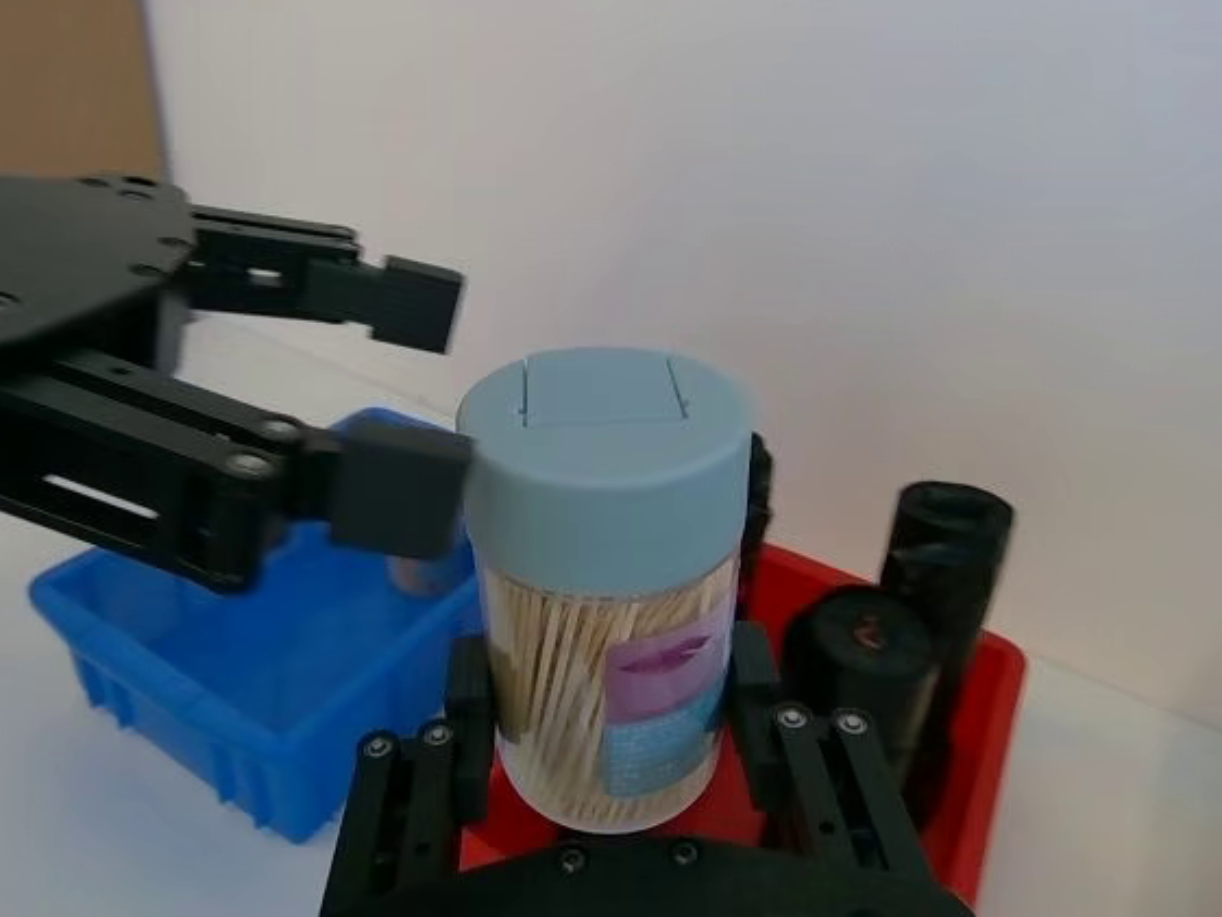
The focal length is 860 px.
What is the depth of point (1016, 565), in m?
0.501
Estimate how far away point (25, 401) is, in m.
0.104
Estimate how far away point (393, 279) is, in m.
0.194
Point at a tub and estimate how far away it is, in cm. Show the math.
Pixel: (604, 615)
Edges: (480, 591), (737, 591)
Size in the image = 737 - 480 = 257 px
Actual size ≈ 4.2 cm
Depth = focal length * actual size / size in the image = 860 * 4.2 / 257 = 14.1 cm
